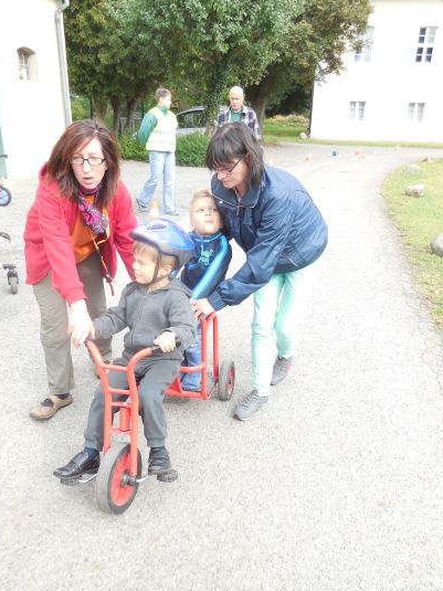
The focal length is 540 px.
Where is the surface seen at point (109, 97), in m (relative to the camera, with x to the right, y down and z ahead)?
(-4.70, -8.33, 23.19)

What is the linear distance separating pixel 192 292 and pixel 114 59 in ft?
63.6

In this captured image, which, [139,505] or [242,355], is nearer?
[139,505]

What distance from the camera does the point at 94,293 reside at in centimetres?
369

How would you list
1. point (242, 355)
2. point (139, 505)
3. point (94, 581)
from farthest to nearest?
point (242, 355) > point (139, 505) > point (94, 581)

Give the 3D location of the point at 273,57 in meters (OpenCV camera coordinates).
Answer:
(1.75, -7.99, 18.51)

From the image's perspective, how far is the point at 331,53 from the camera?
26.0 m

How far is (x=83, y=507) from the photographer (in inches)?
106

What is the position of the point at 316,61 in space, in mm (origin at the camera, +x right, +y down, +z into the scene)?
(4267, -10509, 24677)

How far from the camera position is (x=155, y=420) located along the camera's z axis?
270 cm

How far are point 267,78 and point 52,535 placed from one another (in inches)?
1085

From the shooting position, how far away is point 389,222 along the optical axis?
9.73 metres

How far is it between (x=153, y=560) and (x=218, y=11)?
1558cm

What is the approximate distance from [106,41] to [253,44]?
19.9ft

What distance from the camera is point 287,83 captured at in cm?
2840

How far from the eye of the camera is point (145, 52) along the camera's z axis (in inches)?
694

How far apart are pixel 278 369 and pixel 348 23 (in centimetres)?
2559

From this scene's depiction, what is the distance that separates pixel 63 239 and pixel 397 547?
89.3 inches

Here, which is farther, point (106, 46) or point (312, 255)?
point (106, 46)

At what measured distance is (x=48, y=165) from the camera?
116 inches

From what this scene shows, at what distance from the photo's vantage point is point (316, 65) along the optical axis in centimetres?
2560

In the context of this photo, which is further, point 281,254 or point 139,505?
point 281,254

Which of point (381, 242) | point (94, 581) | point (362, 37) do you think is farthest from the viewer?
point (362, 37)
